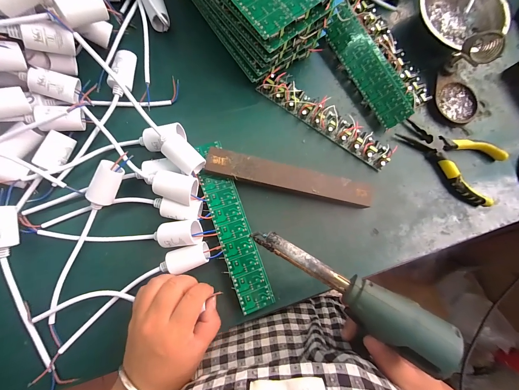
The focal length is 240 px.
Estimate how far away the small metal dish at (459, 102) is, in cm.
35.8
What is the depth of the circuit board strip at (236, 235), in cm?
28.5
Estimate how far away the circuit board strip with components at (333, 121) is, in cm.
32.6
